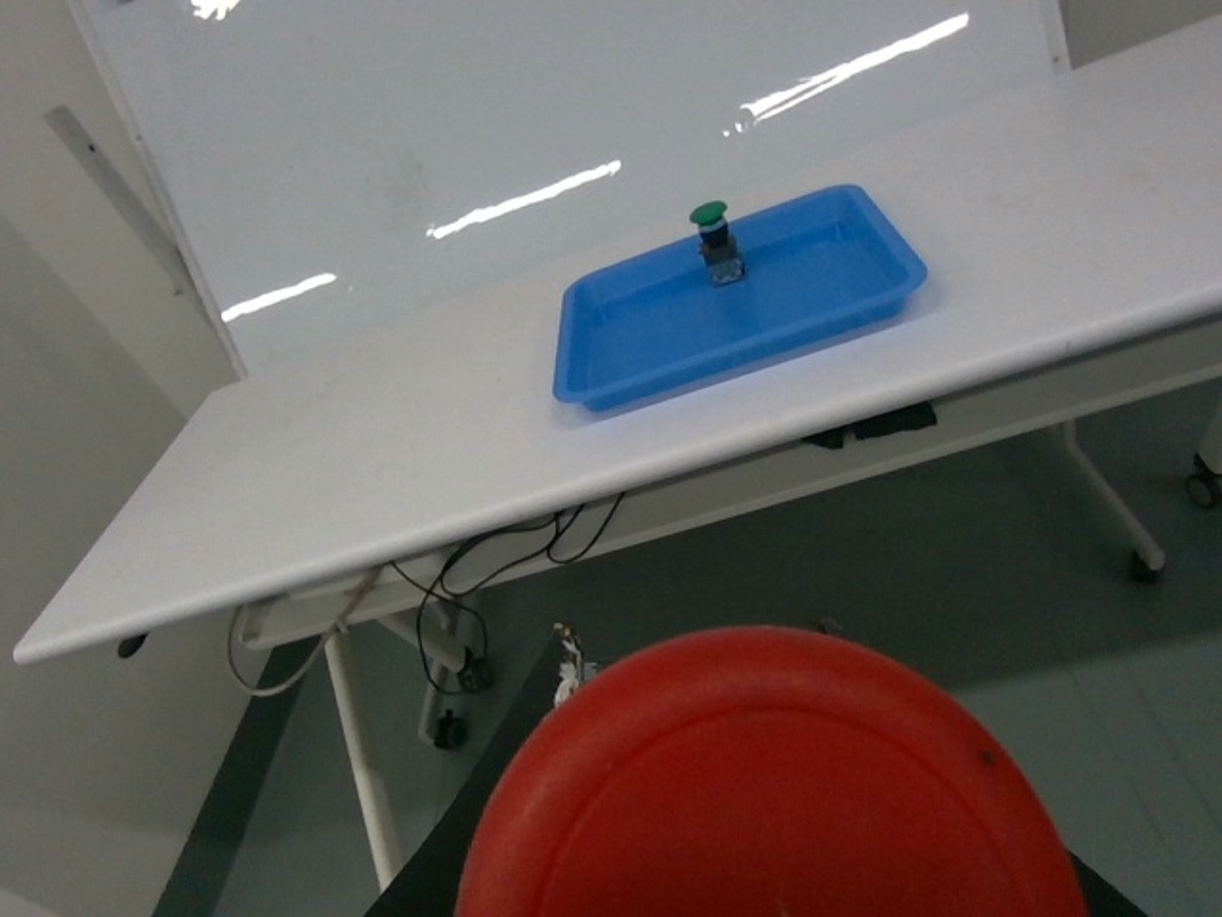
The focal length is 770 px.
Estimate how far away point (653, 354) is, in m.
0.73
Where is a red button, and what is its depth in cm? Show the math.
Pixel: (764, 784)
Opposite edges: (505, 771), (1022, 771)
Size in the image = 1022 - 505 = 517 px
True size ≈ 5.0 cm
Depth = focal length * true size / size in the image = 770 * 5.0 / 517 = 7.4 cm
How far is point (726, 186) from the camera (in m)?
0.97
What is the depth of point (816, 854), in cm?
6.7
